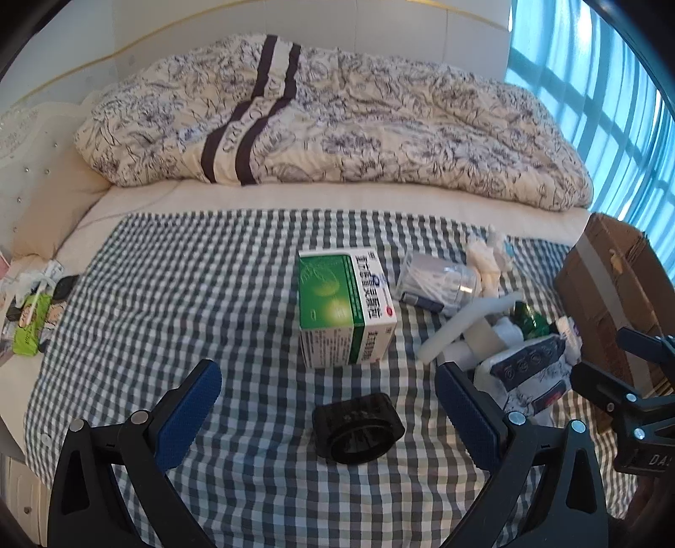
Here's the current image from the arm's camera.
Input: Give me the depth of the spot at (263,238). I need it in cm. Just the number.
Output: 37.3
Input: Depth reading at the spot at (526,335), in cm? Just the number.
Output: 22.6
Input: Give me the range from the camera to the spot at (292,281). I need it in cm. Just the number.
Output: 32.0
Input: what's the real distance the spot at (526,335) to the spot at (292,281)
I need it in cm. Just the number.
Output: 29.0
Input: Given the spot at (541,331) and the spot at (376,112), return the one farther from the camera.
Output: spot at (376,112)
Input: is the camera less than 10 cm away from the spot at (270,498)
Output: Nope
